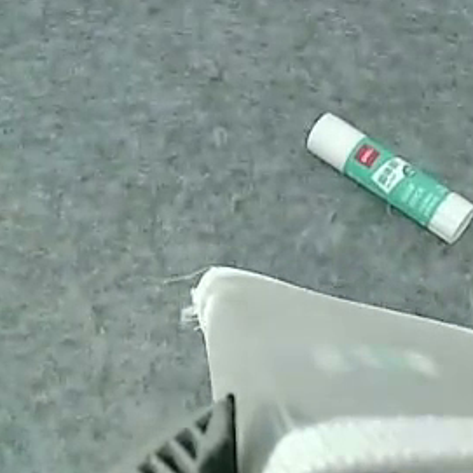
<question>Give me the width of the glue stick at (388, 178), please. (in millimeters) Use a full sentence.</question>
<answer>The estimated width of the glue stick at (388, 178) is 19 millimeters.</answer>
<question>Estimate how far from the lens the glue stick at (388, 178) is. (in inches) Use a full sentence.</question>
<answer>Measured from the camera, the glue stick at (388, 178) is 12.7 inches away.</answer>
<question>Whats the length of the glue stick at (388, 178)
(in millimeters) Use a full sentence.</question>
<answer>The longest visible dimension of the glue stick at (388, 178) is 80 millimeters.</answer>
